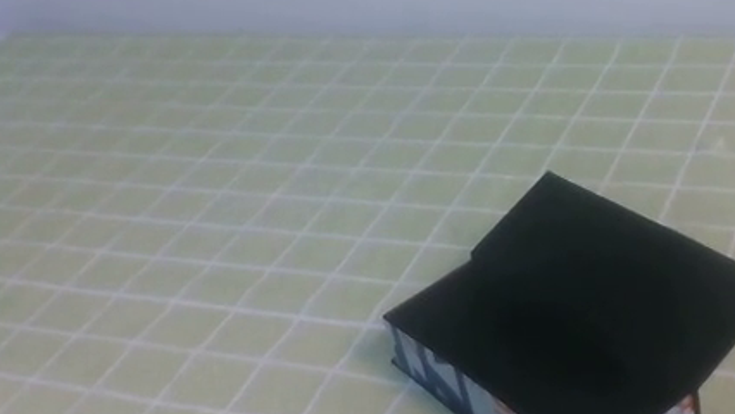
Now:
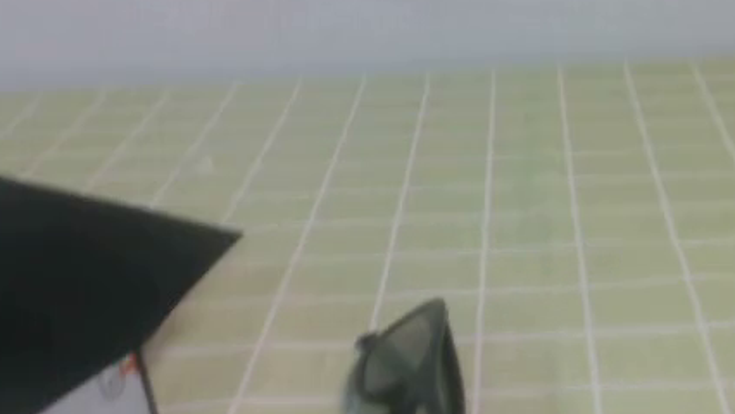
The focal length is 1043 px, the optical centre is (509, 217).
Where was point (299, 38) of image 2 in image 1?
out of view
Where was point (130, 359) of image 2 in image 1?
[689, 400]
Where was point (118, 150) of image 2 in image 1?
[637, 121]
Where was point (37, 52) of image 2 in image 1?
[561, 4]
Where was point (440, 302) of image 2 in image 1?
out of view
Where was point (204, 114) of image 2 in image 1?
[711, 81]
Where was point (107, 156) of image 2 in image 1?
[628, 126]
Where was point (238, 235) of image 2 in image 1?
out of view
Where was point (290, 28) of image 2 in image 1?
out of view
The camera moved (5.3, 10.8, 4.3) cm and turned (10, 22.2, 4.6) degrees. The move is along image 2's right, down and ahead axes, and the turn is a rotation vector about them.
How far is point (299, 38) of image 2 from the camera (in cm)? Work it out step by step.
Same point in image 1: out of view, so can't triangulate
Depth ≈ 78.2 cm
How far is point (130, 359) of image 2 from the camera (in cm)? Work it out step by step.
Same point in image 1: (689, 400)
Lens distortion: small
Corrected for the turn = (689, 400) rotated by (-10, -22.2, -4.6) degrees = (301, 600)
Disparity in y = 600 − 359 = 241 px
Pixels from centre = 600 − 217 = 383 px
Depth = (focal length × move down − pixels from centre × move ahead) ÷ disparity = (1043 × 10.8 − 383 × 4.3) ÷ 241 = (11264.4 − 1646.9) ÷ 241 = 9617.5 ÷ 241 = 39.9 cm
